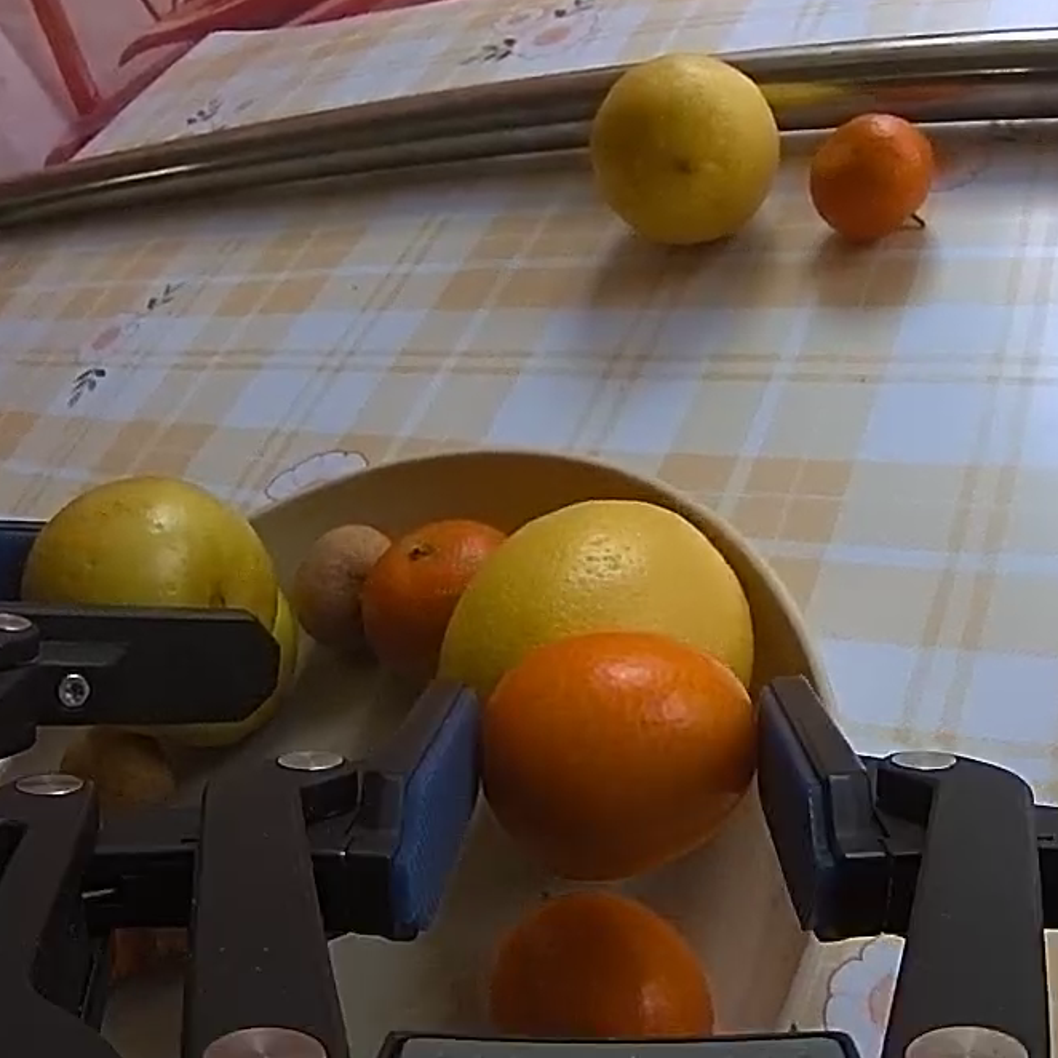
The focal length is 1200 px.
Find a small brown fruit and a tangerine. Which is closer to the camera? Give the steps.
Small brown fruit: at (339, 580), depth ≈ 26.3 cm
Tangerine: at (871, 175), depth ≈ 31.2 cm
Depths: 26.3 < 31.2
Answer: small brown fruit
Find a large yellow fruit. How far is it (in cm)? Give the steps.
Pixel: (595, 590)
Opposite edges: (455, 607), (738, 582)
Span in the image = √((738 − 455)² + (607 − 582)²) = 284 px
Actual span ≈ 5.1 cm
Depth = focal length × actual span / span in the image = 1200 × 5.1 / 284 = 21.5 cm
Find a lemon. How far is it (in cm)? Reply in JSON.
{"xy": [686, 149], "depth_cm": 32.1}
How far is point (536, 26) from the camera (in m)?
0.530
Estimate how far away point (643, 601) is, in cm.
19.8
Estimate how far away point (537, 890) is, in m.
0.214
